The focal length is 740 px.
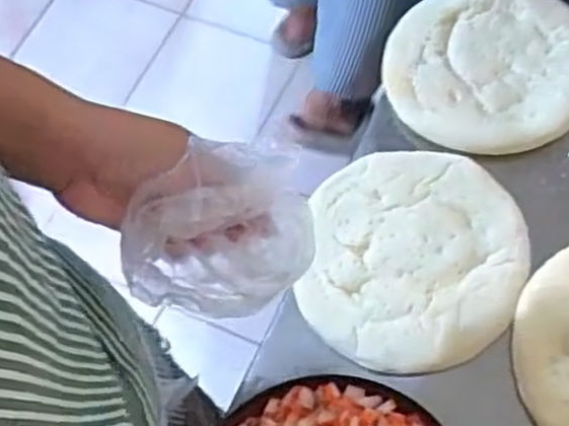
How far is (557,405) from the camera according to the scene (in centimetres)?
56.3

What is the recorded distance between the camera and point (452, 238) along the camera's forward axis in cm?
62.8

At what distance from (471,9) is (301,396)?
0.42 m

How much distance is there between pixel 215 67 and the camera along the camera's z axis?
1.72 meters

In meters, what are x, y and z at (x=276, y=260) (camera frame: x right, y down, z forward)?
(-0.005, 0.029, 0.455)

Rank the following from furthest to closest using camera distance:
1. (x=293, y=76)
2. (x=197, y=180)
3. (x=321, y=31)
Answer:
(x=293, y=76)
(x=321, y=31)
(x=197, y=180)

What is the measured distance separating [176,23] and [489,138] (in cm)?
118.4

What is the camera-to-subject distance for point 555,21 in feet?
2.35

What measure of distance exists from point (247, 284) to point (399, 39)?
38.4cm

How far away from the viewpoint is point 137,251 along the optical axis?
42.9cm

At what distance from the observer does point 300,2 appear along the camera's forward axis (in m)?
1.59

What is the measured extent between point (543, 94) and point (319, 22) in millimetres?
790

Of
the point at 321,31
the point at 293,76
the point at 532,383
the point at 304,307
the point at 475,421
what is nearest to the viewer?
the point at 532,383

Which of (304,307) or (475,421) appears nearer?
(304,307)

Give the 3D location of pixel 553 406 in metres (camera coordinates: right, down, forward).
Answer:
(0.208, 0.150, 0.563)

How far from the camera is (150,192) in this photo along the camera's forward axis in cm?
41.2

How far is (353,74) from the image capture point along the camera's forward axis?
146.3 cm

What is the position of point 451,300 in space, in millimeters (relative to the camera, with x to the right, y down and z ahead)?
(137, 72, 603)

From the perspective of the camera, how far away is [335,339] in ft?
2.04

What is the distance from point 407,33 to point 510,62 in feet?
0.35

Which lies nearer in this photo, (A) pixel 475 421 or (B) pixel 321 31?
(A) pixel 475 421

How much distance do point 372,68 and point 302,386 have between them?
96.5cm

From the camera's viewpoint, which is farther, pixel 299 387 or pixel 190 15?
pixel 190 15
